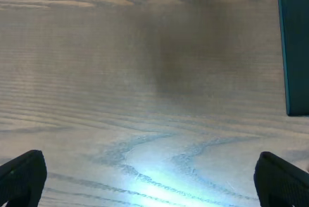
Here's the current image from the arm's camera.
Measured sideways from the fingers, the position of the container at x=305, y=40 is seventeen centimetres right.
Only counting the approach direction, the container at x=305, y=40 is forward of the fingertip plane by seventeen centimetres.
